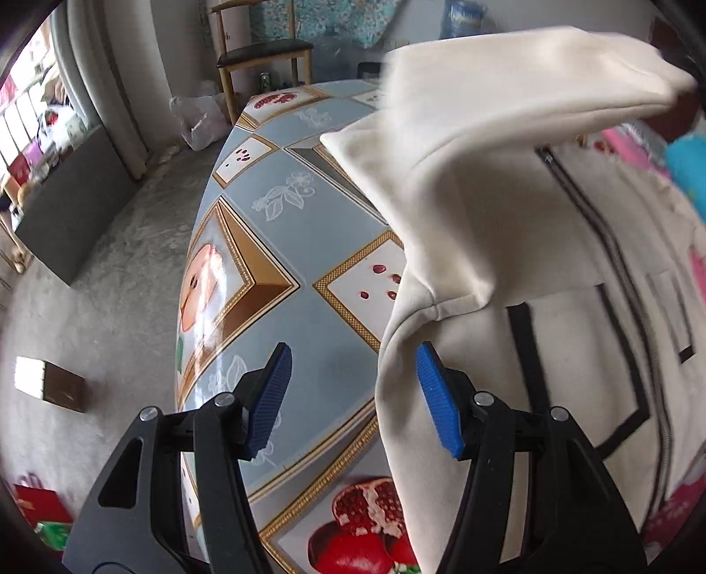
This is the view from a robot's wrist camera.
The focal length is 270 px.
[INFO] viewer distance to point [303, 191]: 201 mm
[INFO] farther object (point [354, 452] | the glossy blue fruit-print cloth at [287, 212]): The glossy blue fruit-print cloth at [287, 212]
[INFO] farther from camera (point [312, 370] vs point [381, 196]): Point [381, 196]
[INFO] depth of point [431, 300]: 135 mm
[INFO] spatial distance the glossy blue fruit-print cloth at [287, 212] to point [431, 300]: 119 mm
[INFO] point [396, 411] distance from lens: 115 mm
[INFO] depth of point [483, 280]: 134 mm
